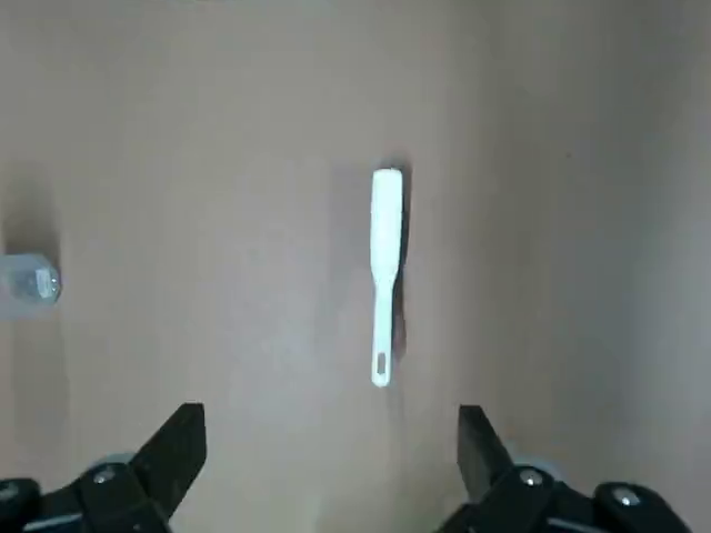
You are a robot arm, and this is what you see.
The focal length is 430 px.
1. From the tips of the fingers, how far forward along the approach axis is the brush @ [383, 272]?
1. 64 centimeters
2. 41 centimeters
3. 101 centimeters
2
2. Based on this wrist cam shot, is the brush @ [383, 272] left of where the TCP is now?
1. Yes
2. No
2
